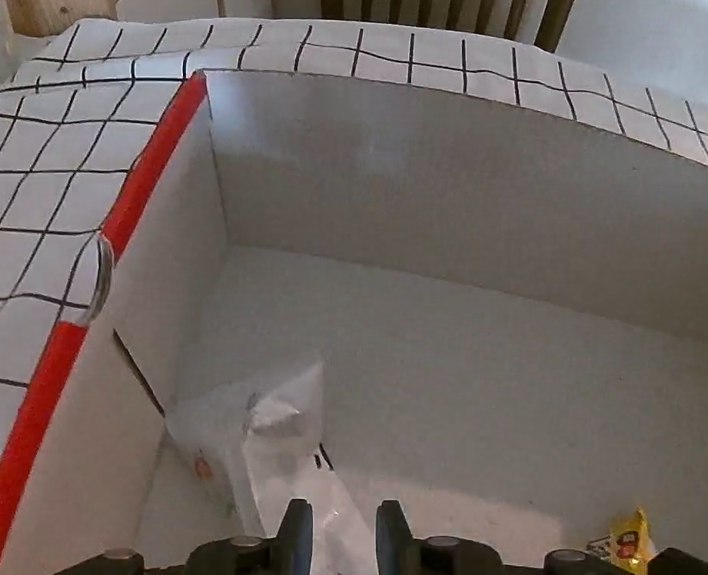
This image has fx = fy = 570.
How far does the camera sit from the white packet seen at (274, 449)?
Depth: 192 mm.
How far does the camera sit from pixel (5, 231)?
Depth: 289 mm.
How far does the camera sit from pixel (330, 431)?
Depth: 233 mm.
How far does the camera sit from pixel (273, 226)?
Depth: 267 mm.
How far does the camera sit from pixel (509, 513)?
Depth: 216 mm.
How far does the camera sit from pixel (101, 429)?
Depth: 164 mm.
